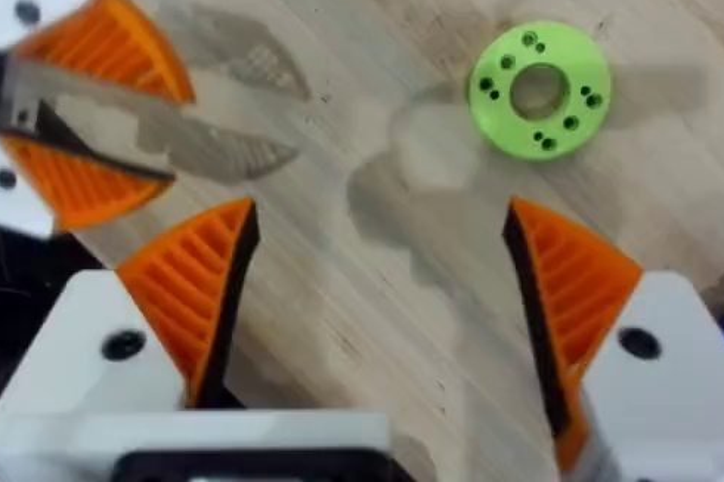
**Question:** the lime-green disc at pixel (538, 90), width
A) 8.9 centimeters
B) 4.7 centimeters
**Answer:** A) 8.9 centimeters

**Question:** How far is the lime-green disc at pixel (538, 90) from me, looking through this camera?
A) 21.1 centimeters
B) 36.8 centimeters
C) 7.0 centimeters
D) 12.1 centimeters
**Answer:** B) 36.8 centimeters

